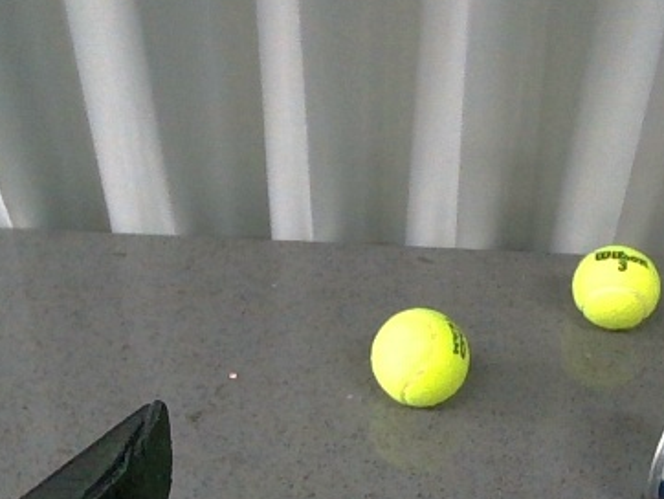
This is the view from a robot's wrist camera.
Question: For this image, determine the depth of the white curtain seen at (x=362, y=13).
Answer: It's 0.614 meters away.

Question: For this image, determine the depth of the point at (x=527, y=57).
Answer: It's 0.616 meters away.

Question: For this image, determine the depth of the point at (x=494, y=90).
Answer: It's 0.624 meters away.

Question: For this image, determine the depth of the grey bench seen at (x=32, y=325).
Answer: It's 0.588 meters away.

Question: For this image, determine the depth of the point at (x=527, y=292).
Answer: It's 0.638 meters away.

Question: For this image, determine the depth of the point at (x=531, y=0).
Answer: It's 0.592 meters away.

